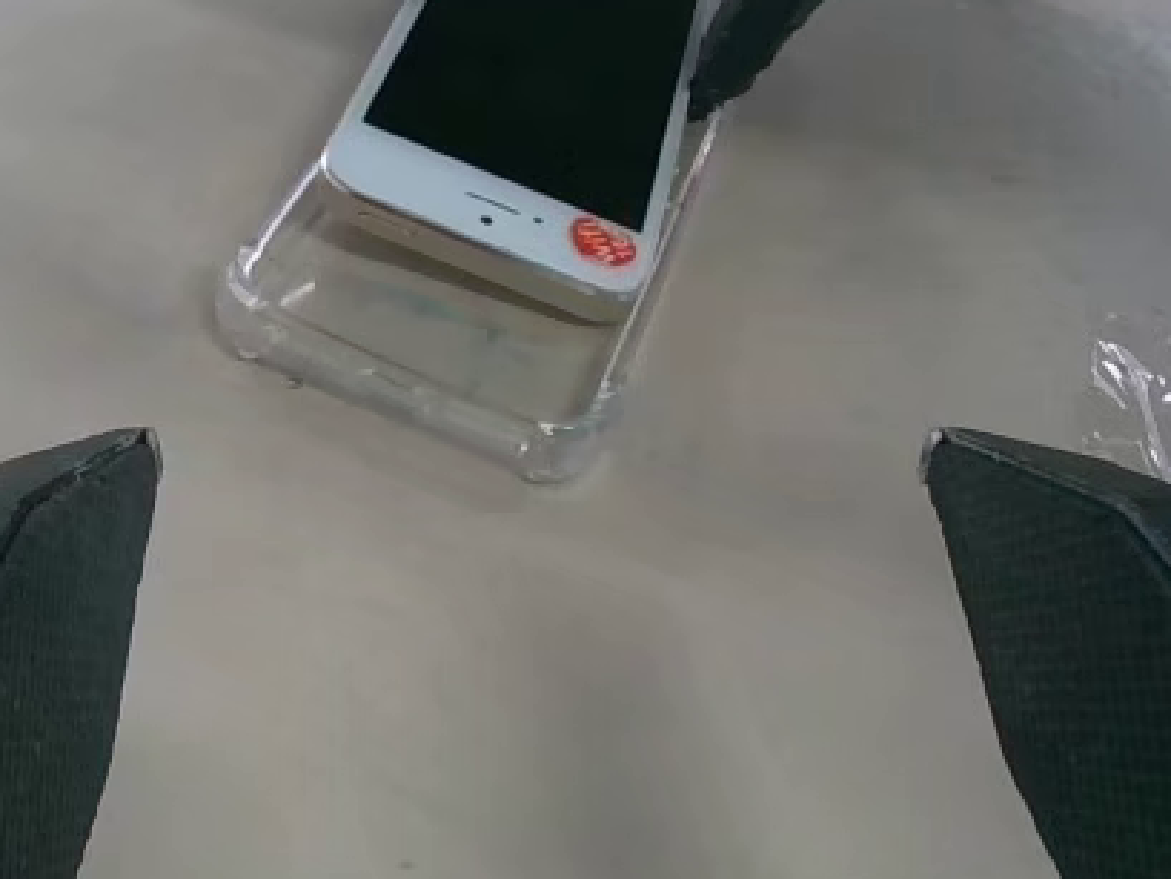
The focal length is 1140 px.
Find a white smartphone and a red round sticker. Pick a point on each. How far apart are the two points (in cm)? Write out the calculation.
White smartphone: at (508, 141), depth ≈ 18.3 cm
Red round sticker: at (608, 247), depth ≈ 17.3 cm
Difference in the image plane ≈ 2.4 cm
Depth difference = 18.3 - 17.3 = 1.0 cm
Total distance = √(difference in the image plane² + depth difference²) = √(2.4² + 1.0²) = 2.6 cm
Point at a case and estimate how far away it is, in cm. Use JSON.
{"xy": [336, 307], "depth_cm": 16.4}
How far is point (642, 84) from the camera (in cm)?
20.3
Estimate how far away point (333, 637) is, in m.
0.131
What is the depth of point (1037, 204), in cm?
22.8
